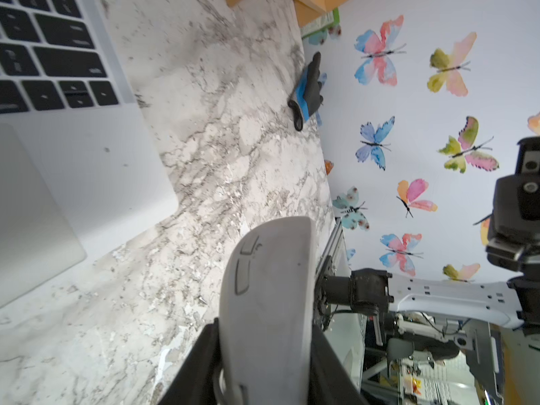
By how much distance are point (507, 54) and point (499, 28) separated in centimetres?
5.5

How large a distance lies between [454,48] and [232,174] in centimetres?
62.7

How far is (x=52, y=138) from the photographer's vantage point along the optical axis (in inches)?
5.45

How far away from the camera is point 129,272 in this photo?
180mm

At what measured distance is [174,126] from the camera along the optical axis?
0.233m

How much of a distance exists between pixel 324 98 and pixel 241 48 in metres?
0.425

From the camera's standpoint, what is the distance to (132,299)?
0.179 m

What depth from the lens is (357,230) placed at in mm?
807

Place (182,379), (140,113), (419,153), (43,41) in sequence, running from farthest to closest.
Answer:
(419,153), (140,113), (43,41), (182,379)

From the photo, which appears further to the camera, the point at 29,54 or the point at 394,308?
the point at 394,308

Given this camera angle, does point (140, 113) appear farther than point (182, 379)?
Yes

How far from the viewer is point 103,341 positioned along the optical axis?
158 mm

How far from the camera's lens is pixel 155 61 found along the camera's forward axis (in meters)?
0.219

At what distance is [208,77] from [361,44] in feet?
1.783

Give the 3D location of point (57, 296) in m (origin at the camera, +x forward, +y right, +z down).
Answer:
(0.139, -0.137, 0.057)

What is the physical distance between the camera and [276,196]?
41.6 cm

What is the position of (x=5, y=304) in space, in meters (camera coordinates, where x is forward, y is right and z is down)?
(0.115, -0.143, 0.052)
